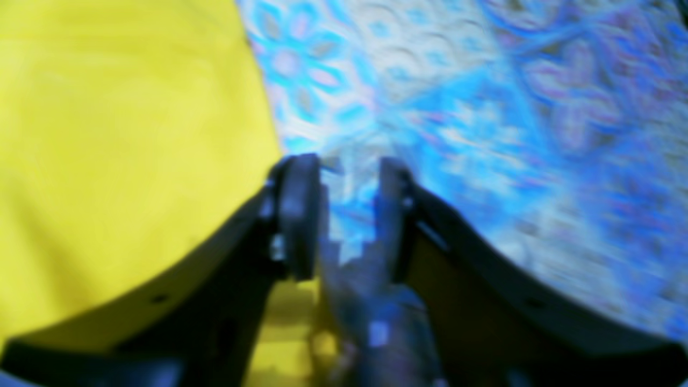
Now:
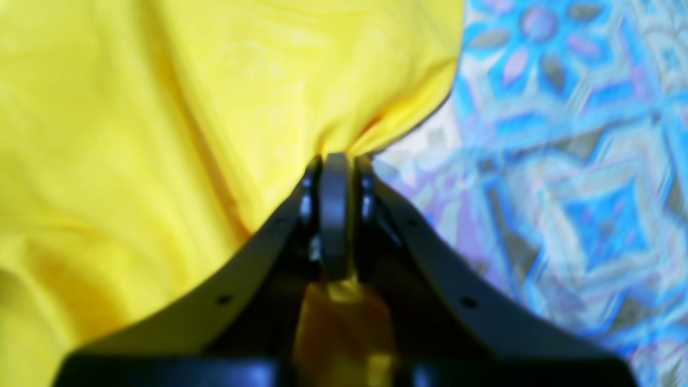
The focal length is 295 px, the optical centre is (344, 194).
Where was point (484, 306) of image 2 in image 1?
on the gripper
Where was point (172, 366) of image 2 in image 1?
on the gripper
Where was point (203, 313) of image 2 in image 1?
on the gripper
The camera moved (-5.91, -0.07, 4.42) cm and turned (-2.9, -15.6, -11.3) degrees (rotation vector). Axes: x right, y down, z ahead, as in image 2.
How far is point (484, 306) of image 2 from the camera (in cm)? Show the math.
In image 1: it moves with the camera, so can't triangulate
Depth ~ 5.5 cm
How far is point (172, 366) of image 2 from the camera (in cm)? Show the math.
In image 1: it moves with the camera, so can't triangulate
Depth ~ 3.8 cm
